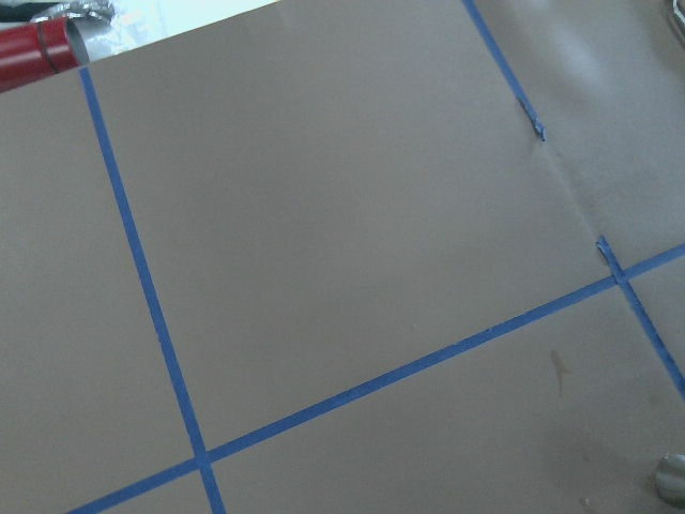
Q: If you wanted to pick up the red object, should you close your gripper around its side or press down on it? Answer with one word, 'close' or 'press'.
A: Close
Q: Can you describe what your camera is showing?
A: I see a plain brownish-grey surface marked with crossing blue lines, with part of a red cylinder in the top left corner and a rounded grey object at the lower right edge.
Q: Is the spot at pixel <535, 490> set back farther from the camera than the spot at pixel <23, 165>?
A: Nope.
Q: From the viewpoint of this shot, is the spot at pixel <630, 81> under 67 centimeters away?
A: Yep.
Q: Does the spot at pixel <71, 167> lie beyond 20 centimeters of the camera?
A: Yep.
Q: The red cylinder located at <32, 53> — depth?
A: 51.1 centimeters.
